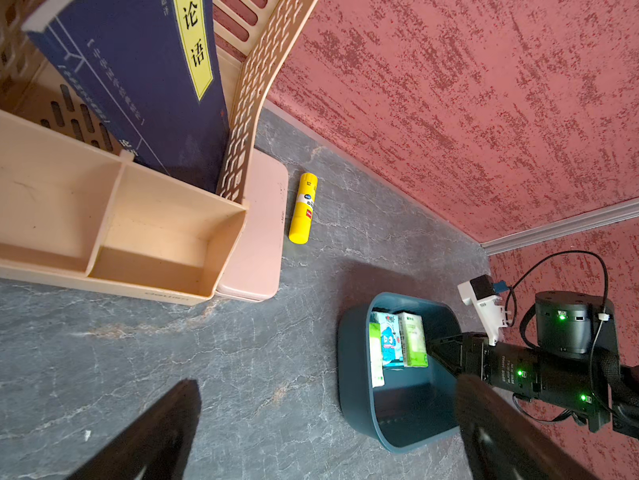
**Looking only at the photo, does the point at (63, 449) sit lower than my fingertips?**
yes

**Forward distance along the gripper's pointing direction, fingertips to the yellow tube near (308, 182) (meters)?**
0.31

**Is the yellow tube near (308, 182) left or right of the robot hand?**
left

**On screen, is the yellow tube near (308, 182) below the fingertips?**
no

